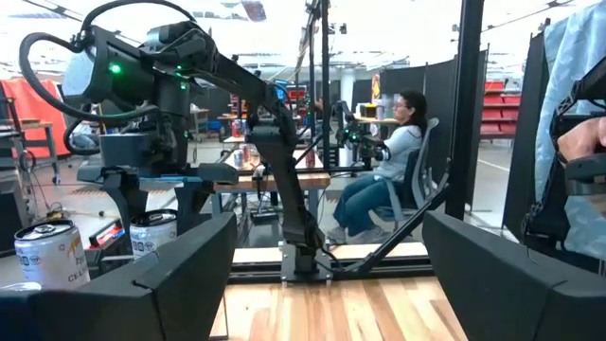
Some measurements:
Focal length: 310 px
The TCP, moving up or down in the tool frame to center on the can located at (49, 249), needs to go 13.4cm down.
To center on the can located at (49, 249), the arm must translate left.
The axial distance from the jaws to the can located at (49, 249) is 18.2cm.
